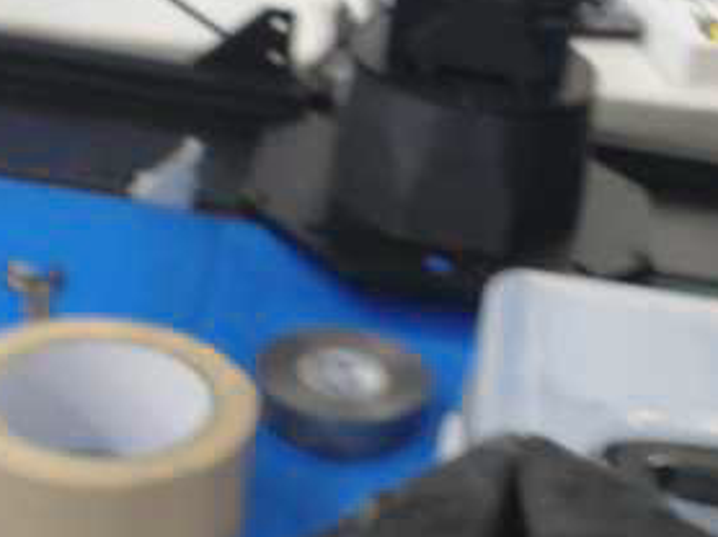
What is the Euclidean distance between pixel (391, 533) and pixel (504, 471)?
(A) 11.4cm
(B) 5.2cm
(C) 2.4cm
C
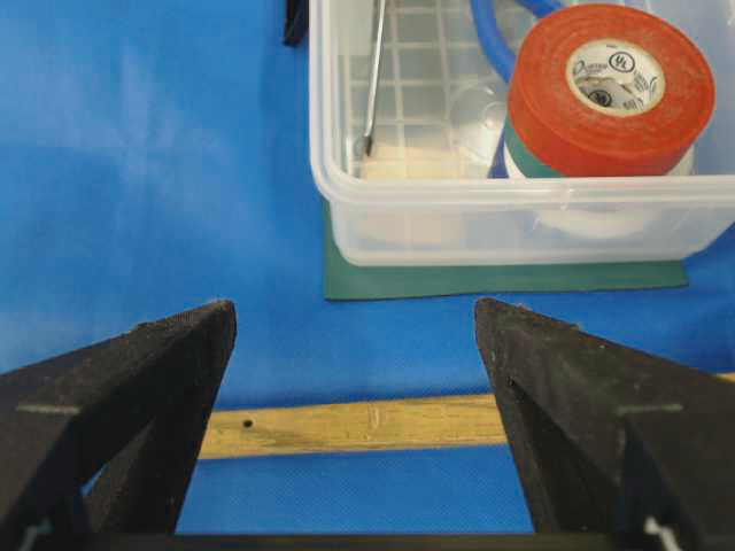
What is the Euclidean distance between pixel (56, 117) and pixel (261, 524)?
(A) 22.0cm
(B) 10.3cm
A
